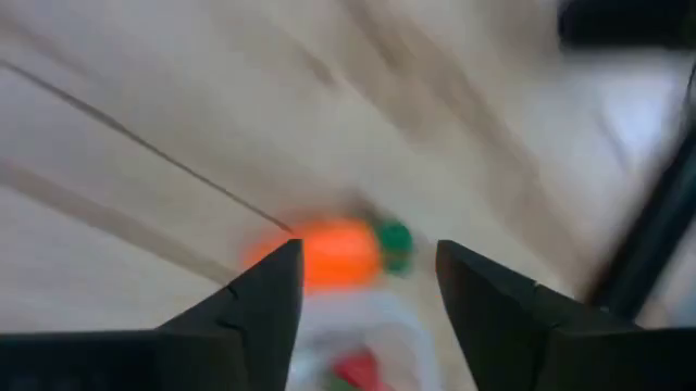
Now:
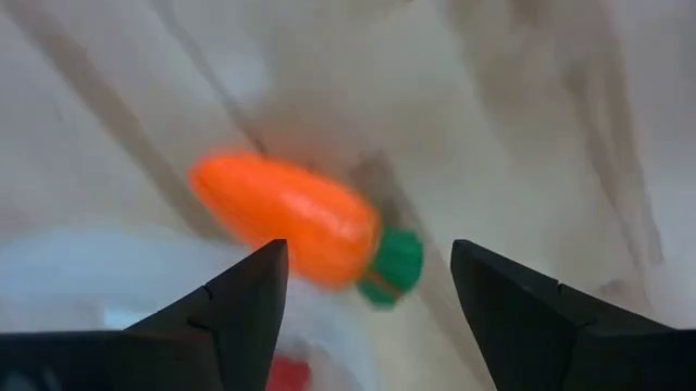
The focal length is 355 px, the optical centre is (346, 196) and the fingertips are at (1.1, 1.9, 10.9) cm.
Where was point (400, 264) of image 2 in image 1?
[401, 246]
